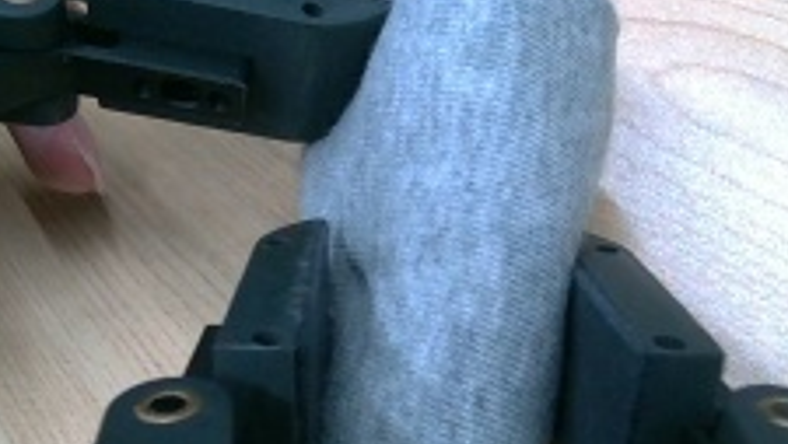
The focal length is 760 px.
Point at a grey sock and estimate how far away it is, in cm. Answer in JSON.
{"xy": [450, 176], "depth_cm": 8.0}
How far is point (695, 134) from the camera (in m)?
0.120
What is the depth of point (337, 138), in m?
0.103
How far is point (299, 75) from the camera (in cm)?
10.3
